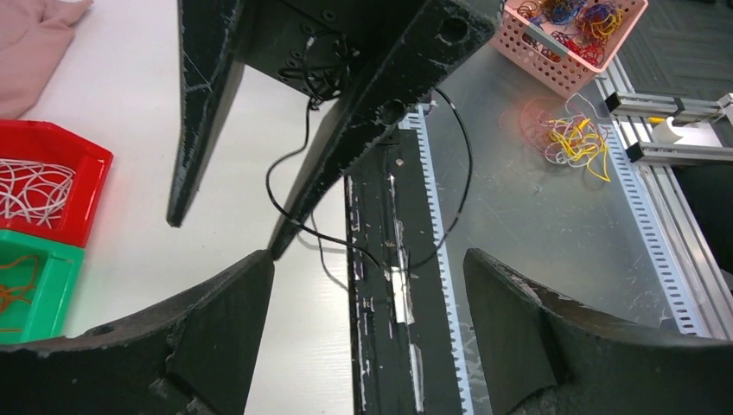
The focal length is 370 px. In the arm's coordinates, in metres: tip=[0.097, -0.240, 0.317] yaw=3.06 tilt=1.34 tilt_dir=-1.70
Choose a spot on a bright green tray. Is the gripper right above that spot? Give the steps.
Bright green tray: pixel (36, 317)
Spot straight below the gripper: (324, 343)
Gap right in the image ≈ -0.268 m
Gap up in the image ≈ 0.013 m
Image right, in the arm's axes = (cos(yaw), sin(yaw)) = (cos(3.06), sin(3.06)) = (-0.997, 0.082)
Image up, in the arm's axes = (-sin(yaw), cos(yaw)) = (-0.082, -0.997)
Move = gap right * image right + gap up * image up = -0.268 * (-0.997, 0.082) + 0.013 * (-0.082, -0.997) = (0.266, -0.035) m
Goal = tip + move = (0.097, -0.240) + (0.266, -0.035) = (0.363, -0.275) m
Length of the move = sqrt(0.266^2 + (-0.035)^2) = 0.268 m
Lined up (within 0.02 m)? 0.268 >= 0.02, so no
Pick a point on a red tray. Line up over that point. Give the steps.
Red tray: pixel (34, 140)
Spot straight below the gripper: (324, 343)
Gap right in the image ≈ -0.323 m
Gap up in the image ≈ 0.194 m
Image right, in the arm's axes = (cos(yaw), sin(yaw)) = (cos(3.06), sin(3.06)) = (-0.997, 0.082)
Image up, in the arm's axes = (-sin(yaw), cos(yaw)) = (-0.082, -0.997)
Move = gap right * image right + gap up * image up = -0.323 * (-0.997, 0.082) + 0.194 * (-0.082, -0.997) = (0.306, -0.220) m
Goal = tip + move = (0.097, -0.240) + (0.306, -0.220) = (0.403, -0.460) m
Length of the move = sqrt(0.306^2 + (-0.220)^2) = 0.377 m
Lined up to begin with (within 0.02 m)? 0.377 >= 0.02, so no
